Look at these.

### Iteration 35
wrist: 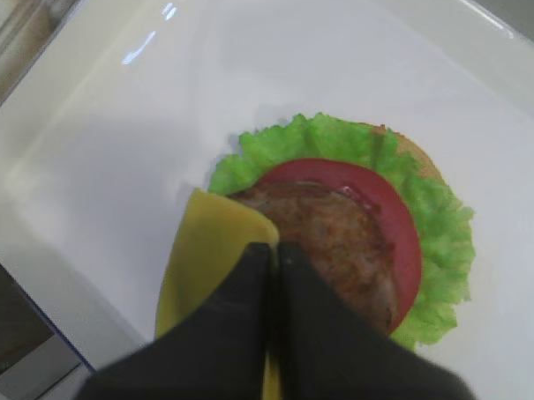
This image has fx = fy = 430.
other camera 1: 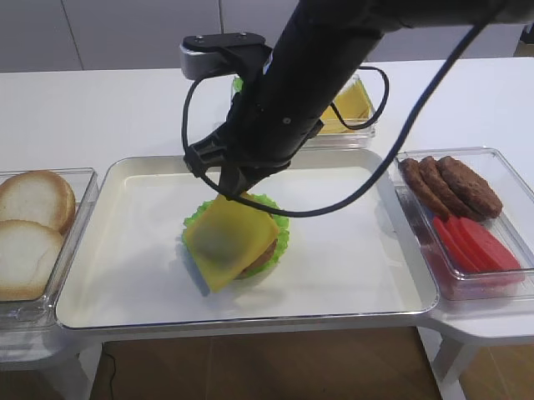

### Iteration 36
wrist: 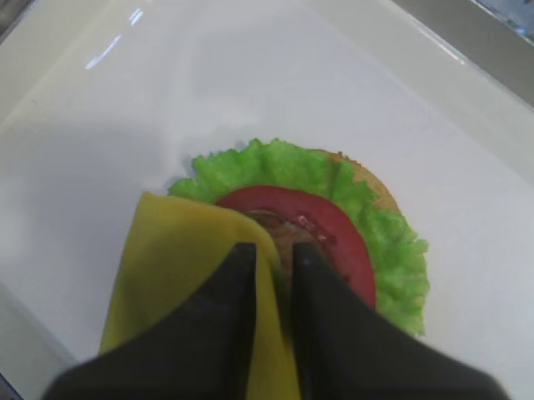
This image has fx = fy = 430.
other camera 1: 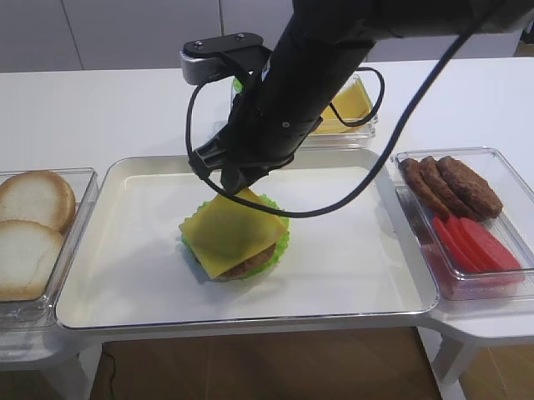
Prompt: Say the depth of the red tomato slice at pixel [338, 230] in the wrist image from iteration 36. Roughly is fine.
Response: 17 centimeters

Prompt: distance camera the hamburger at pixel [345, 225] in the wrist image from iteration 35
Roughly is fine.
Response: 16 centimeters

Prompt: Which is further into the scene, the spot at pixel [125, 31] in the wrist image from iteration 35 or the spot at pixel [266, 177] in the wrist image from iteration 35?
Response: the spot at pixel [125, 31] in the wrist image from iteration 35

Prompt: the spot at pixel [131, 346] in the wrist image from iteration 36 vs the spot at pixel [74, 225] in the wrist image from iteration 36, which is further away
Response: the spot at pixel [74, 225] in the wrist image from iteration 36

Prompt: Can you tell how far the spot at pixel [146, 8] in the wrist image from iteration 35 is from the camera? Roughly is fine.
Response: 24 centimeters

